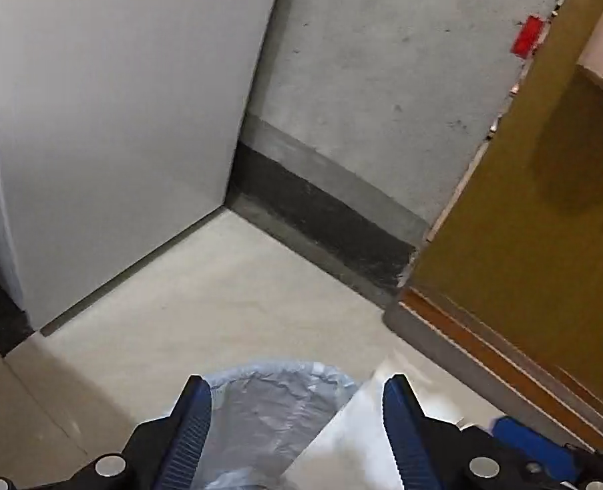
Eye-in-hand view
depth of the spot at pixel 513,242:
0.673 metres
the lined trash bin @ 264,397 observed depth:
0.359 metres
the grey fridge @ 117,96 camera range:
0.479 metres
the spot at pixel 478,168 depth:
0.645 metres
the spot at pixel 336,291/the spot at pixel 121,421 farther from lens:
the spot at pixel 336,291
